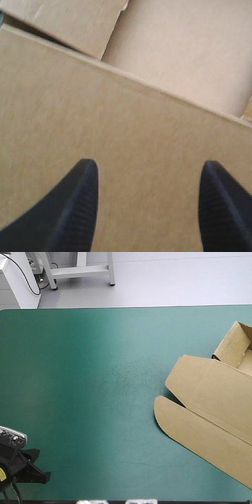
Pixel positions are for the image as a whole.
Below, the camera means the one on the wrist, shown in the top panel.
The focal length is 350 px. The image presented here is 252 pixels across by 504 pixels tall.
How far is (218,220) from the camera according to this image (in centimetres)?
9.8

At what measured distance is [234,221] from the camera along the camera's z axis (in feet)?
0.275

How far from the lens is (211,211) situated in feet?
0.340

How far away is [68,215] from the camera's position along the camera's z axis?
0.283 feet

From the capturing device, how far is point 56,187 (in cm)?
10.0

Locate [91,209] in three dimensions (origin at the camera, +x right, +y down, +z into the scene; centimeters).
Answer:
(-1.0, 2.5, 11.2)

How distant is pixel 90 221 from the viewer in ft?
0.367

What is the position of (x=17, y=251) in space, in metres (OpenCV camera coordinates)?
(-0.020, 0.024, 0.072)

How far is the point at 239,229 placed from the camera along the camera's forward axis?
80mm

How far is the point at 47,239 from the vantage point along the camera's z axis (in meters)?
0.076

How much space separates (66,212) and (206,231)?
47 mm

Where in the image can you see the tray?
[202,31]
